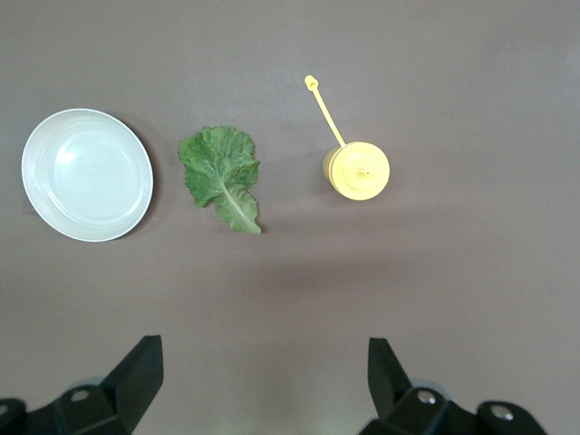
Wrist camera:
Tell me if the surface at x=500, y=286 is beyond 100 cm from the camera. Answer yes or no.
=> No.
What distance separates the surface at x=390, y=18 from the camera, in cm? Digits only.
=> 49.2
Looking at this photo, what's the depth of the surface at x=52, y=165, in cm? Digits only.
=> 53.3
